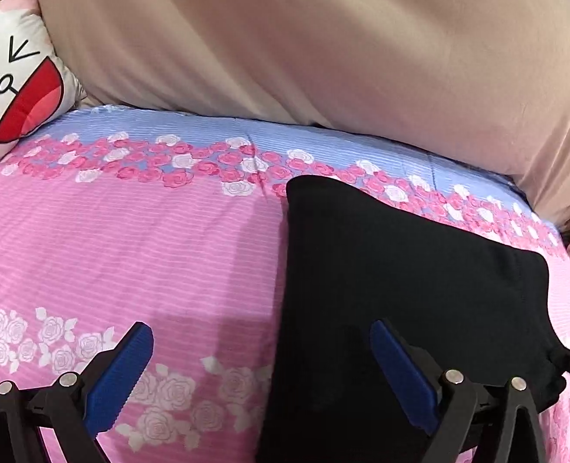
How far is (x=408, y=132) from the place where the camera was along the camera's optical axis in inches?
14.78

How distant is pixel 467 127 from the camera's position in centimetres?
32.4

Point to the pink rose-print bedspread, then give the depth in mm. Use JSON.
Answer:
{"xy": [131, 257], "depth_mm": 192}

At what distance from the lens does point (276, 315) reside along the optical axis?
0.597 feet

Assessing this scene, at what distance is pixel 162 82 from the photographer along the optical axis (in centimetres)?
35.2

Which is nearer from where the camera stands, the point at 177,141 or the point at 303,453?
the point at 303,453

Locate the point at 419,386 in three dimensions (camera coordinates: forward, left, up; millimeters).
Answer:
(68, -45, -49)

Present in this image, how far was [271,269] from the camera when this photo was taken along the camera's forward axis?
0.21 meters

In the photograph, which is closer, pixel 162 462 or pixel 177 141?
pixel 162 462

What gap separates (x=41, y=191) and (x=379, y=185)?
0.44 meters

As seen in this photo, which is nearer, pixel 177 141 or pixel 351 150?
pixel 177 141

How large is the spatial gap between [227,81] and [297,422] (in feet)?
1.36

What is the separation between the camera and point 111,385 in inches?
2.46

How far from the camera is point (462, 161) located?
423mm

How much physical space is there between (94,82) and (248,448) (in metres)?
0.57

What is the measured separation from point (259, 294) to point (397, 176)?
292 mm

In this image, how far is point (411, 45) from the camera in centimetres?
23.9

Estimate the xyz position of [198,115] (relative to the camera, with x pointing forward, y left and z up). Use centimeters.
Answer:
(41.6, 14.5, 20.4)
